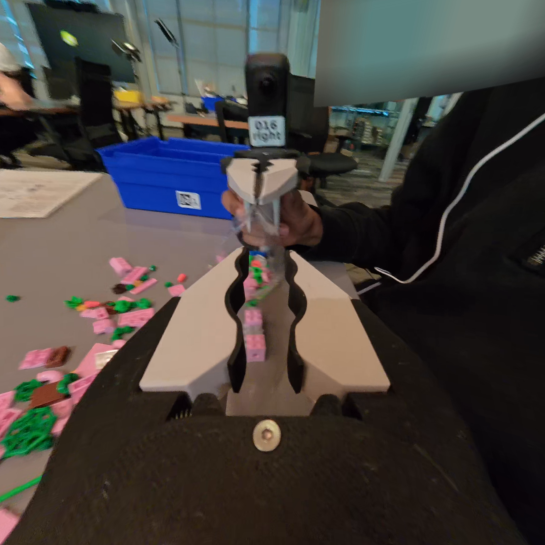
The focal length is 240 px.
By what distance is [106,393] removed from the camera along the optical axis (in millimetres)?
61

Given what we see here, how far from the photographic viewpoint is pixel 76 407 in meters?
0.058

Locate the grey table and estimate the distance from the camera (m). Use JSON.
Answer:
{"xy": [81, 252], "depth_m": 0.336}

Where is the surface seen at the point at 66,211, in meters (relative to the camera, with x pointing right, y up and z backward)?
(-0.378, 0.111, -0.433)

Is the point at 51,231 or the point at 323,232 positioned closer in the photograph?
the point at 323,232

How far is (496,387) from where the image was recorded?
164 millimetres

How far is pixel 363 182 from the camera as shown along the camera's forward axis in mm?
3584

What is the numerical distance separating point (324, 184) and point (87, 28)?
562.1 centimetres

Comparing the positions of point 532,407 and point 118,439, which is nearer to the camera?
point 118,439

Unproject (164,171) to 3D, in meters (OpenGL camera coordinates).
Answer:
(-0.186, 0.175, -0.408)

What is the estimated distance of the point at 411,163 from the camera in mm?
314

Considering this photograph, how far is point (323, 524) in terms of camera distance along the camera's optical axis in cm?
3.9

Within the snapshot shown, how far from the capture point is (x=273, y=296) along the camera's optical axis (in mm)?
295

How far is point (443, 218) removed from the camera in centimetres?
24.6

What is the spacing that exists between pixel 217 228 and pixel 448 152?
34.5 centimetres

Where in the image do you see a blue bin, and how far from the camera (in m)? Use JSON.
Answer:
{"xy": [166, 172], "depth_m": 0.409}

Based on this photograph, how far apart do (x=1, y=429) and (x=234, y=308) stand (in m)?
0.195

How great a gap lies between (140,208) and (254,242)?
31.7 centimetres

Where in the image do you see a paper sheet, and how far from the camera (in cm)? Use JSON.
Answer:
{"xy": [29, 191], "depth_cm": 48.7}
